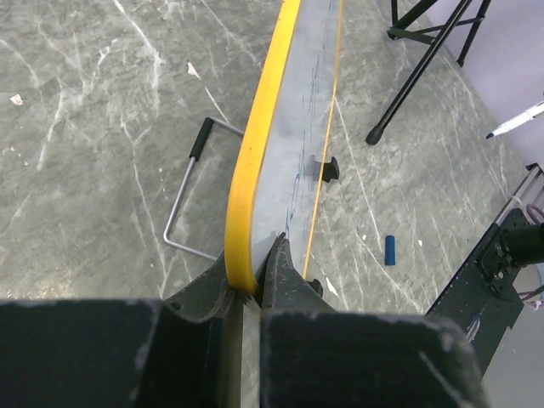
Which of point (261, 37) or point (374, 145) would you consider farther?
point (374, 145)

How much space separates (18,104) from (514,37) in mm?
837

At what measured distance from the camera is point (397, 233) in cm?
46.4

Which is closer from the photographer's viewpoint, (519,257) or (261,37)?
(261,37)

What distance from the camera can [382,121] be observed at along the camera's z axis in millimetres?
478

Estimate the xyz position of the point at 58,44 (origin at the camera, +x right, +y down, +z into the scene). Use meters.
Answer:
(-0.209, -0.159, 0.324)

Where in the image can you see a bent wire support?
(201, 140)

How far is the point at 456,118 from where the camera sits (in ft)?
2.098

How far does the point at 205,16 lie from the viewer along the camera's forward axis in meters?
0.422

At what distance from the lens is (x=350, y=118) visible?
1.616 feet

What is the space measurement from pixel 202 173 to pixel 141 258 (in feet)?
0.354

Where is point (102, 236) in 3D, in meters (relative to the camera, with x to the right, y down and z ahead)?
(-0.148, 0.027, 0.291)

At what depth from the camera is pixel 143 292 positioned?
11.52 inches

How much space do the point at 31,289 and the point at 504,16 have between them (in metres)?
0.880

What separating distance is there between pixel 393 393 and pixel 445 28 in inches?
21.22

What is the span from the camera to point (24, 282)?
0.255 meters

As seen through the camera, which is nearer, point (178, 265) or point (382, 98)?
point (178, 265)

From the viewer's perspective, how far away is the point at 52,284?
26.3 cm
